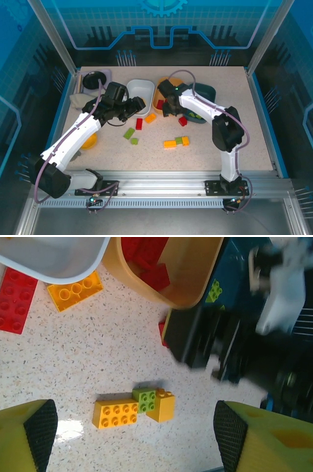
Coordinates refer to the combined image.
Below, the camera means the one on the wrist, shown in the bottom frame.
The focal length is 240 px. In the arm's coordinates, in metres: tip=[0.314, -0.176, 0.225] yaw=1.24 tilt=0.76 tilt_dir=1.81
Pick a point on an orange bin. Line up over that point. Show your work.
Orange bin: at (193, 247)
Spot straight below the gripper: (15, 341)
Offset right in the image ≈ 0.270 m
Offset up in the image ≈ 0.135 m
Image right, in the arm's axes = (cos(yaw), sin(yaw)) = (cos(1.24), sin(1.24)) = (0.325, 0.946)
Image up, in the arm's axes = (-sin(yaw), cos(yaw)) = (-0.946, 0.325)
Move = offset right × image right + offset up × image up = 0.270 × (0.325, 0.946) + 0.135 × (-0.946, 0.325) = (-0.040, 0.299) m
Goal = tip + move = (0.314, -0.176) + (-0.040, 0.299) = (0.274, 0.123) m
Distance to move = √((-0.040)² + 0.299²) = 0.302 m
Lined up before moving (within 0.02 m)? 0.302 ≥ 0.02, so no
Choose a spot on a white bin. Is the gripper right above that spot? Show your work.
White bin: at (59, 247)
Spot straight below the gripper: (15, 341)
Offset right in the image ≈ 0.052 m
Offset up in the image ≈ 0.109 m
Image right, in the arm's axes = (cos(yaw), sin(yaw)) = (cos(1.24), sin(1.24)) = (0.325, 0.946)
Image up, in the arm's axes = (-sin(yaw), cos(yaw)) = (-0.946, 0.325)
Move = offset right × image right + offset up × image up = 0.052 × (0.325, 0.946) + 0.109 × (-0.946, 0.325) = (-0.086, 0.085) m
Goal = tip + move = (0.314, -0.176) + (-0.086, 0.085) = (0.228, -0.091) m
Distance to move = √((-0.086)² + 0.085²) = 0.121 m
Lined up (within 0.02 m)? 0.121 ≥ 0.02, so no
